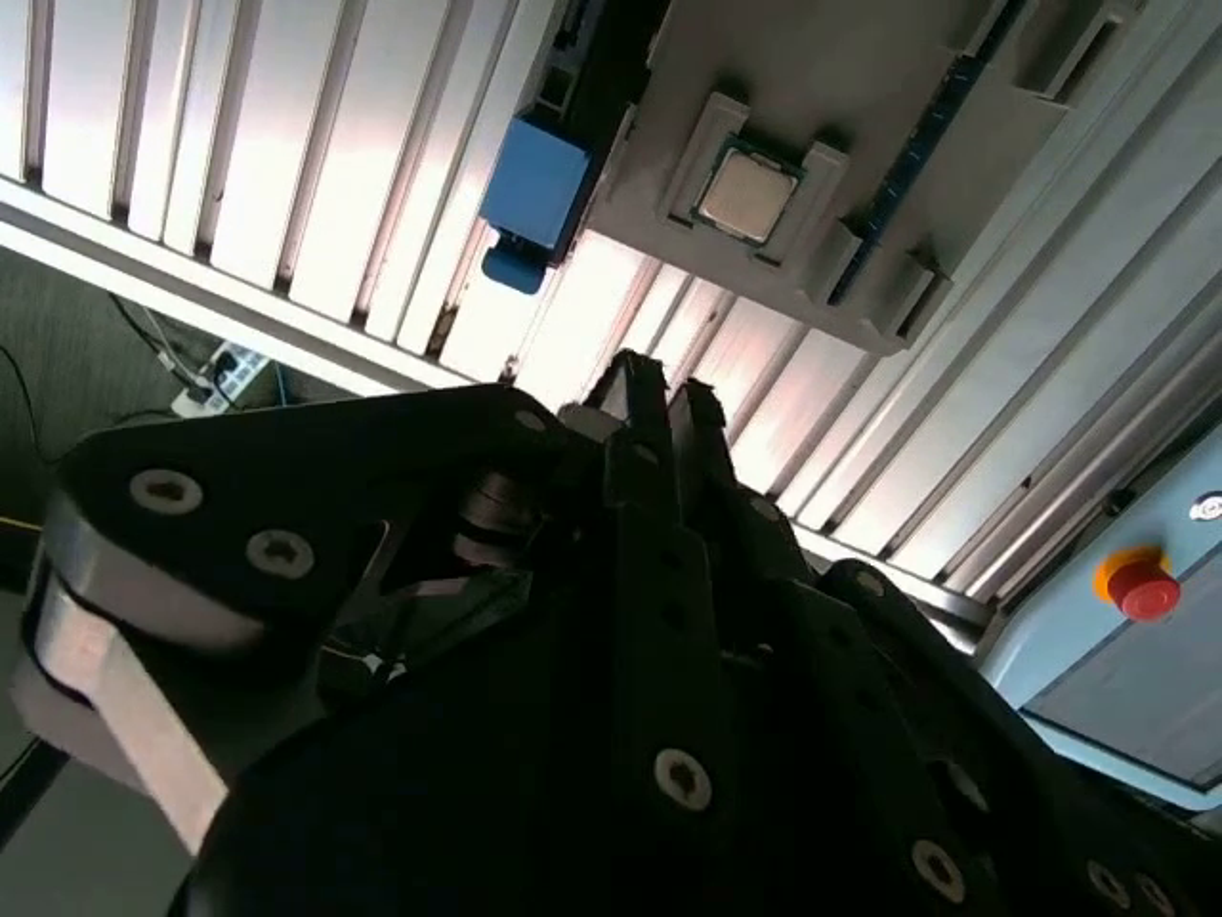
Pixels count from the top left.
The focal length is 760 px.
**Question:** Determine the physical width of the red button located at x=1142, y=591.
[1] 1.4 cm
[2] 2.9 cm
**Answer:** 2

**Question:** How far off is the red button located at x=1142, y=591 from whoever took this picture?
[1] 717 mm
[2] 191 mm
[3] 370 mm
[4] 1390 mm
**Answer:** 3

